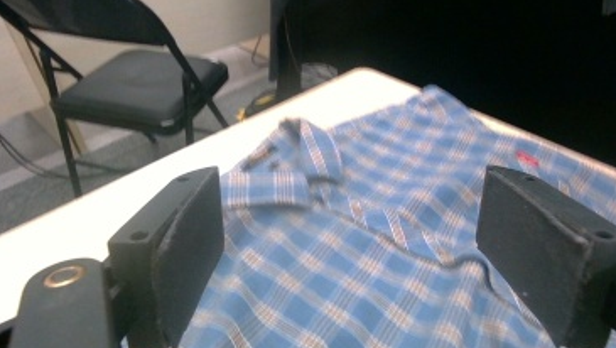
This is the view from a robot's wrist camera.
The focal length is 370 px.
- Roughly how far is the point at (159,54) from the point at (534,227) in the actual scene? In cm, please. Reply in plain English.
- I get 131.2 centimeters.
- Need depth of the point at (336,110) from the camera. In cm, please. Reply in plain English.
- Roughly 54.1 centimeters.
- How far back from the lens is the point at (539,257)? In cm, please. Reply in plain English.
- Somewhere near 7.8 centimeters.
- How far away from the viewer does the point at (159,54) sit? In cm, please. Reply in plain English.
- Approximately 120.3 centimeters.
- How far apart are the point at (422,235) and the point at (336,110) in real space, point to point? In cm, please. Reply in plain English.
- ~24.9 centimeters
